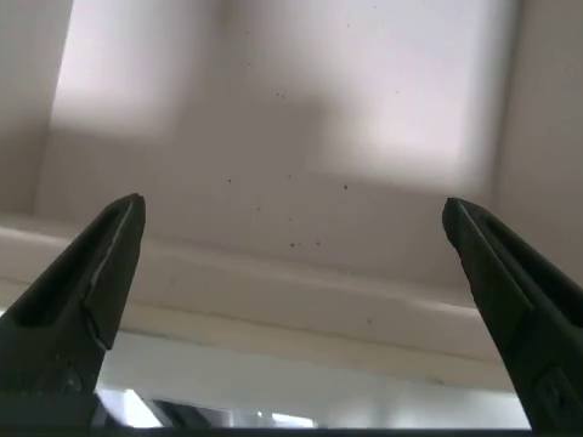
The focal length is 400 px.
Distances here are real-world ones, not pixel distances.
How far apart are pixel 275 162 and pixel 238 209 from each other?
0.142 feet

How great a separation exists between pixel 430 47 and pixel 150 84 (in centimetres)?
20.6

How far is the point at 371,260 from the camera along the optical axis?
0.934ft

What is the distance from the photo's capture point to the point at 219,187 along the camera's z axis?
0.280m

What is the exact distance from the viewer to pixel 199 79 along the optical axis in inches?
11.11

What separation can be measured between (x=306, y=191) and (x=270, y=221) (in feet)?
0.112

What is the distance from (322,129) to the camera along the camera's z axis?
11.38 inches

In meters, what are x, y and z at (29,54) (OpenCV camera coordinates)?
(-0.169, -0.106, 0.242)

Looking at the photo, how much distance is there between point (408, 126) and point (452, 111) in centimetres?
3.4

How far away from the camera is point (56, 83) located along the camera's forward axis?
10.64 inches

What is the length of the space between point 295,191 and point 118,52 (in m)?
0.163

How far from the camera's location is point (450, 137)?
29.5 cm

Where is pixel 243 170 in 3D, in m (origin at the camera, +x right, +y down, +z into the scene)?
(-0.035, -0.034, 0.284)

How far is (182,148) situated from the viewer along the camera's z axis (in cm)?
27.9

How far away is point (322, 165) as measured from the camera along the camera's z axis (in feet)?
0.947

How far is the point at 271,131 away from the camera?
0.286 meters

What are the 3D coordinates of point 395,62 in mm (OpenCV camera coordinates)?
(75, -114, 292)

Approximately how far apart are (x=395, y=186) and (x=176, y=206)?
0.157m
